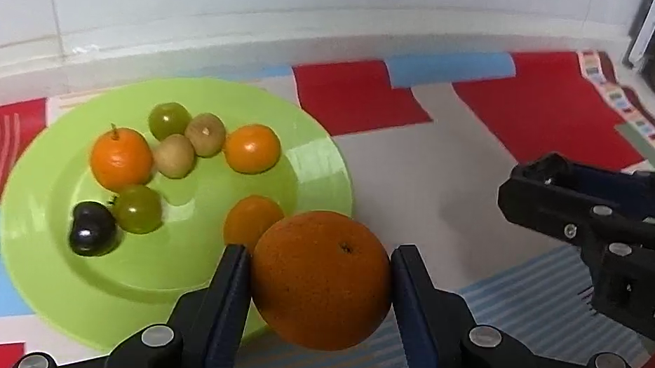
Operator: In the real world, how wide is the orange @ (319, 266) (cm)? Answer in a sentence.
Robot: That'd be about 3.7 centimetres.
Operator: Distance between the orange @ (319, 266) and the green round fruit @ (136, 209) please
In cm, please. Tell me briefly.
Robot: Approximately 15.4 centimetres.
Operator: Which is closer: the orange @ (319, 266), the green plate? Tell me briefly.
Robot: Looks like the orange.
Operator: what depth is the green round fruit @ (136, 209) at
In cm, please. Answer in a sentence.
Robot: The depth is 22.1 centimetres.
